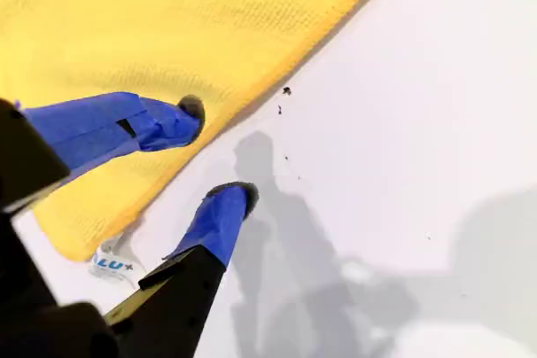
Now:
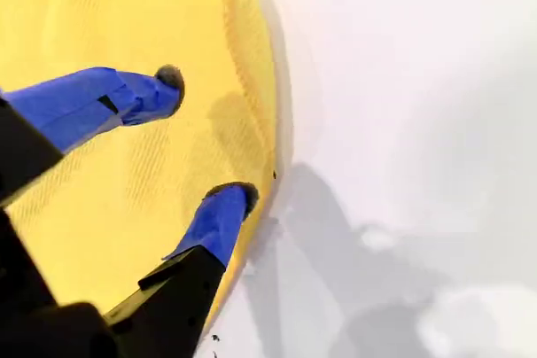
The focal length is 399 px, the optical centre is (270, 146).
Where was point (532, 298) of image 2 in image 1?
out of view
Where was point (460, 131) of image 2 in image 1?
out of view
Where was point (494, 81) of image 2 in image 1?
out of view
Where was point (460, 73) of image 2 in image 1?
out of view
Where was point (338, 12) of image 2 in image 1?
out of view
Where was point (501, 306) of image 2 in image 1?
out of view
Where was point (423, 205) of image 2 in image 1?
out of view
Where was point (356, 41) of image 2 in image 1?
out of view
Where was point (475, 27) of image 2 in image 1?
out of view
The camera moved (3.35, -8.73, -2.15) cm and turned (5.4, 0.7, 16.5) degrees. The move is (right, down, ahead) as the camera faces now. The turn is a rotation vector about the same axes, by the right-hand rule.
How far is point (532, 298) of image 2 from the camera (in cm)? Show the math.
Same point in image 1: out of view, so can't triangulate
Depth by eye ≈ 14.7 cm
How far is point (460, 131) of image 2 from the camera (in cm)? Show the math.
Same point in image 1: out of view, so can't triangulate
Depth by eye ≈ 15.5 cm
